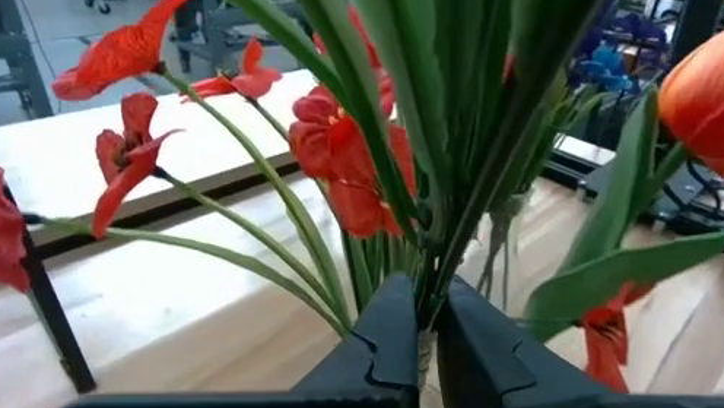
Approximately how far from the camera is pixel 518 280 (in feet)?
1.65

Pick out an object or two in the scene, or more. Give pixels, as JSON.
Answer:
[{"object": "stems", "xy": [425, 227]}]

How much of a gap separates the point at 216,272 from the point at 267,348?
0.12m

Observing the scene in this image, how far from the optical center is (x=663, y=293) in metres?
0.49

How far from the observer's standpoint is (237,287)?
481 mm

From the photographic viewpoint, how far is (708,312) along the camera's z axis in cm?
46.8

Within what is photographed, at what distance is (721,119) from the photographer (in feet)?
0.34

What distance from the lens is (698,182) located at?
2.090 ft

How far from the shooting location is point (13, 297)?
1.499 feet

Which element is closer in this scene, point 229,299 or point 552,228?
point 229,299

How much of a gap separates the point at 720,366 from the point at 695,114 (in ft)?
1.38

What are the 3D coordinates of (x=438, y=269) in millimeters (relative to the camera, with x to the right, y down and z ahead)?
(16, 13, 95)

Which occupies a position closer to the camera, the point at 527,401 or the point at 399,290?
the point at 527,401

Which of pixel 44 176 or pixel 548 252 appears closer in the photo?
pixel 44 176

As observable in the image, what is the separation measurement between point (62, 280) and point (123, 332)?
0.11 m

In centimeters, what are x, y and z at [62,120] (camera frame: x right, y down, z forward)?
(-27.2, -7.5, 44.2)

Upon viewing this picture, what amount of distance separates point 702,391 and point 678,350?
4.7 cm

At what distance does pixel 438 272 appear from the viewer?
0.10 metres
